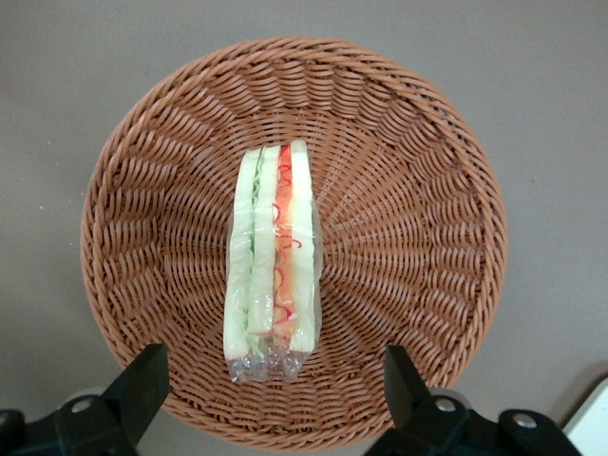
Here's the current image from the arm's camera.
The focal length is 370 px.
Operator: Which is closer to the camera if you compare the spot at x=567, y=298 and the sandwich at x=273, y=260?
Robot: The sandwich at x=273, y=260
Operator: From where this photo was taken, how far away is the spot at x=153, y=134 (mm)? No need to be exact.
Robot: Roughly 248 mm
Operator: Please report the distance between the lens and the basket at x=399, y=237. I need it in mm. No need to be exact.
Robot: Roughly 290 mm
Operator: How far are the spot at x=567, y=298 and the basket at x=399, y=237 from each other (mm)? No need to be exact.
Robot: Roughly 167 mm
